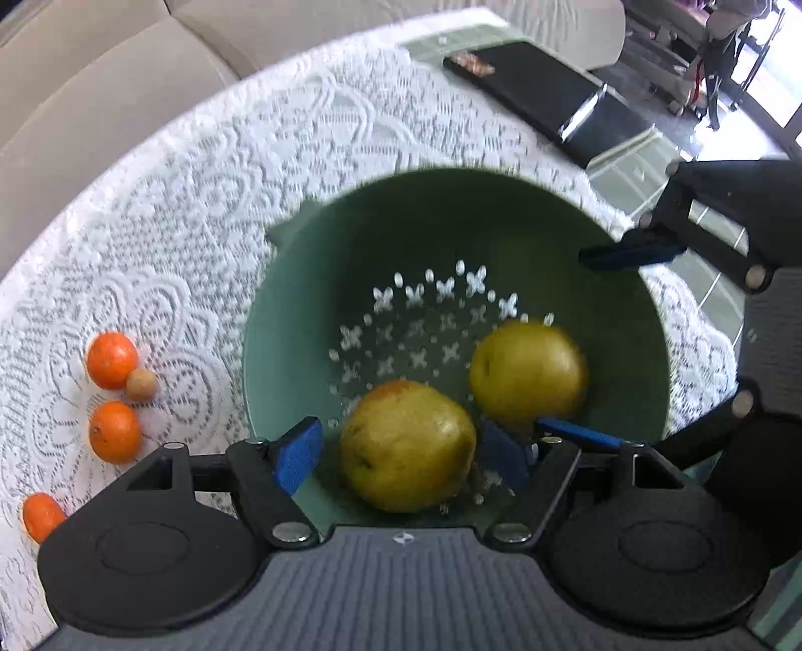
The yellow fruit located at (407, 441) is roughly 0.06 metres across.
